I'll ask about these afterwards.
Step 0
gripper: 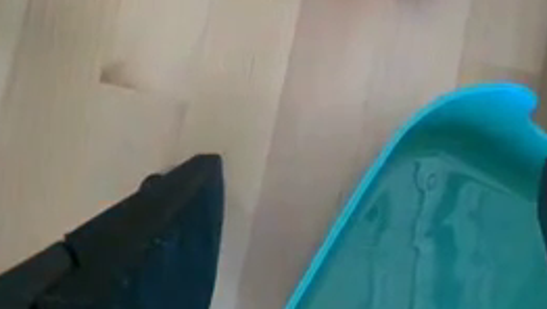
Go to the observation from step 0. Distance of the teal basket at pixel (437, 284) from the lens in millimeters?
363 millimetres
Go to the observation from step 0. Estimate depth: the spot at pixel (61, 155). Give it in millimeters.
360 millimetres
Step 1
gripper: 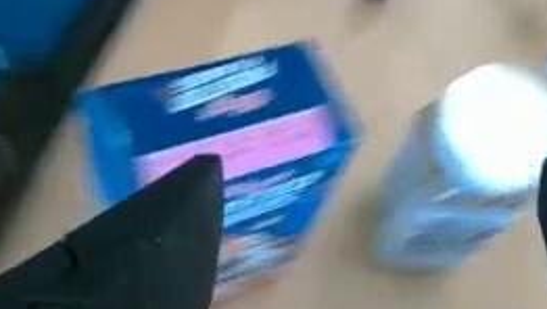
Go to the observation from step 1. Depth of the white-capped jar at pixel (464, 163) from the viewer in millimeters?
233 millimetres
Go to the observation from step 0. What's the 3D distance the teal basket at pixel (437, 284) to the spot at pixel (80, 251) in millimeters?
313 millimetres
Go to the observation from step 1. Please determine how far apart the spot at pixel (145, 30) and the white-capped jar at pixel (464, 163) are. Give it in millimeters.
196 millimetres
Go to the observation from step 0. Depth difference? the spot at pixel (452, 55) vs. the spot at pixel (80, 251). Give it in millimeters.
289 millimetres
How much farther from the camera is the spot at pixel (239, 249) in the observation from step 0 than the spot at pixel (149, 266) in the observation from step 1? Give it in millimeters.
288 millimetres
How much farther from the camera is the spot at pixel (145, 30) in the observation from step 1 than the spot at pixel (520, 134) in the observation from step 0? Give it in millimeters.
62 millimetres
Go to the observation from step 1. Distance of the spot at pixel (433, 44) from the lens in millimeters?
385 millimetres
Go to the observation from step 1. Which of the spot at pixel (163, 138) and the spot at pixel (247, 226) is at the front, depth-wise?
the spot at pixel (163, 138)
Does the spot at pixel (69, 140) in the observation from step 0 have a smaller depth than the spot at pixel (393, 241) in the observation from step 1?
no
